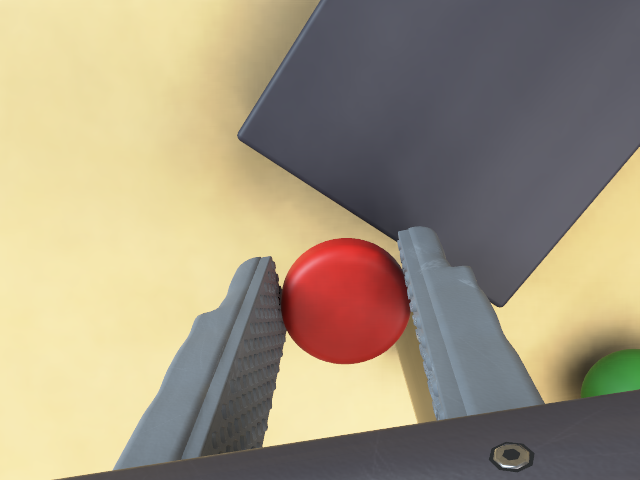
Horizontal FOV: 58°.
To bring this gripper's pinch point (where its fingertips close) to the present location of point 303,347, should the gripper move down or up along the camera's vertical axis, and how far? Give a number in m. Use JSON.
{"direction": "down", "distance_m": 0.021}

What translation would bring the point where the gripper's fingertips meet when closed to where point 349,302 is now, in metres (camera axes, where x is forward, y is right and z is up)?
(-0.012, 0.002, -0.007)

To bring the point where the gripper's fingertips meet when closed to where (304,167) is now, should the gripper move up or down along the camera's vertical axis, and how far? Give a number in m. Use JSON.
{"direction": "up", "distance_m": 0.035}

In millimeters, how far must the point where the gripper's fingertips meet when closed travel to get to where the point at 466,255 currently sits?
45

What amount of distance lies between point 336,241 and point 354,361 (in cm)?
3.8

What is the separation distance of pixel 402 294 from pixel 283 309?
3.6cm

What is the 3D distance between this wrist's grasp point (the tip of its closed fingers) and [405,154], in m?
0.04

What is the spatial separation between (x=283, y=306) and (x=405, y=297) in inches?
1.44

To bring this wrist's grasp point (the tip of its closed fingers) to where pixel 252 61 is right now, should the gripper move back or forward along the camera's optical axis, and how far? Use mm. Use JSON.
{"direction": "forward", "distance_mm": 38}

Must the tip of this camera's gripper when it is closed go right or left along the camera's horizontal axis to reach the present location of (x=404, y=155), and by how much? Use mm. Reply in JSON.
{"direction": "right", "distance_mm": 20}

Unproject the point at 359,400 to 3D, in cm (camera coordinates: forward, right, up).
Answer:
(27.6, 1.9, -7.6)

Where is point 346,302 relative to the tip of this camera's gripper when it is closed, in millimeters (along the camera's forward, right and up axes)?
(-12, 1, -7)

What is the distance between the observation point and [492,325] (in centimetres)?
11.3

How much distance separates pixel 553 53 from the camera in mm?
177

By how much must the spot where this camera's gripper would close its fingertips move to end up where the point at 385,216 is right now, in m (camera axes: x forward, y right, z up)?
(0.008, 0.015, 0.020)

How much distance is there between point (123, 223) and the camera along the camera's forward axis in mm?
244

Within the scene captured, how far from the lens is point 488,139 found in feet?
0.61

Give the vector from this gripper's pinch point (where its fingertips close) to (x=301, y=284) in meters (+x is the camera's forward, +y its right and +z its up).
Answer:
(-0.014, -0.012, -0.001)

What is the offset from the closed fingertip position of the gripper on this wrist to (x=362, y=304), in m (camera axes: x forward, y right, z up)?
(-0.011, 0.006, -0.007)

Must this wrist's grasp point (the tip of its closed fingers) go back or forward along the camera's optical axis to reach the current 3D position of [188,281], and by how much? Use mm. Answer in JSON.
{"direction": "forward", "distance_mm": 68}
